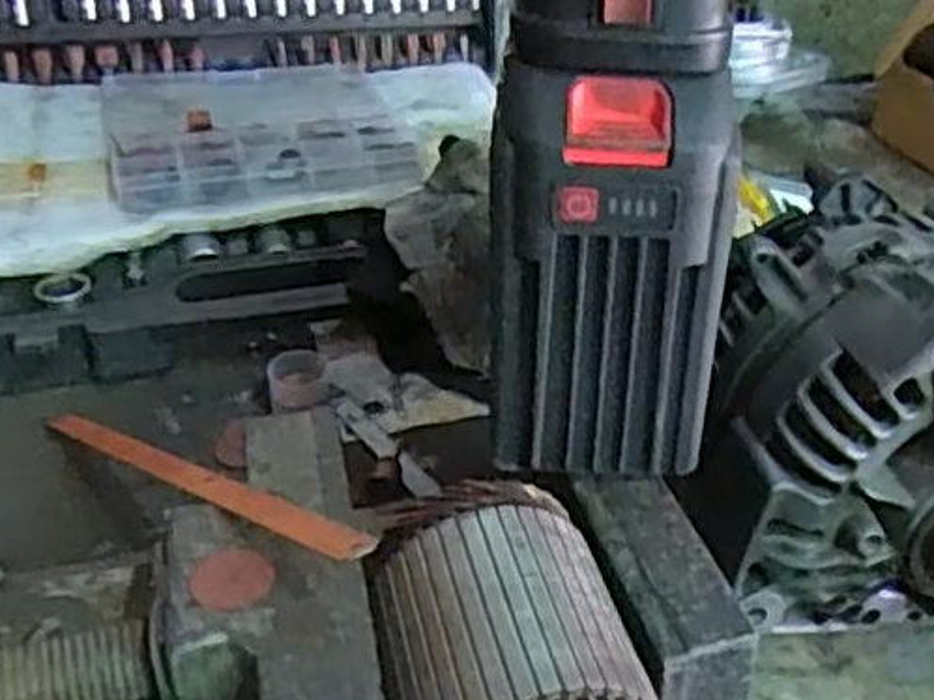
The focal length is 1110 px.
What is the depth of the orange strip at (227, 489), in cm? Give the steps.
Opposite edges: (48, 425), (370, 555)
True size ≈ 12.6 cm
Size in pixels = √((370 − 48)² + (555 − 425)²) = 347 px
Depth = focal length × true size ÷ size in pixels = 1110 × 12.6 ÷ 347 = 40.3 cm
